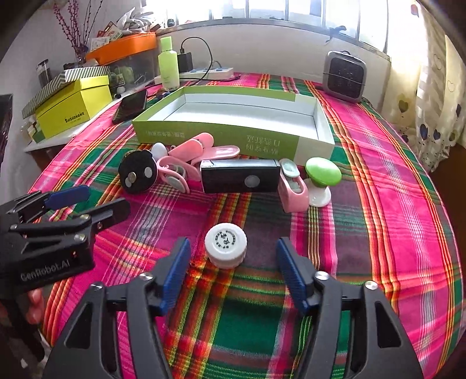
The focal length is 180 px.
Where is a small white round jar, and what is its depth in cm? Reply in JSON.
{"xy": [225, 248], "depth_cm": 10.6}
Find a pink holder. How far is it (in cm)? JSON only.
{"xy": [292, 189], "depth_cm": 13.5}
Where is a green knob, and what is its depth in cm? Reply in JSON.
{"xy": [322, 172], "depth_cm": 13.2}
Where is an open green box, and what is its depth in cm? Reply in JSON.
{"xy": [241, 117], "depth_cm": 25.3}
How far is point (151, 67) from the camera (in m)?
0.541
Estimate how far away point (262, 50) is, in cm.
48.5
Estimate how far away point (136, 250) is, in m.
0.124
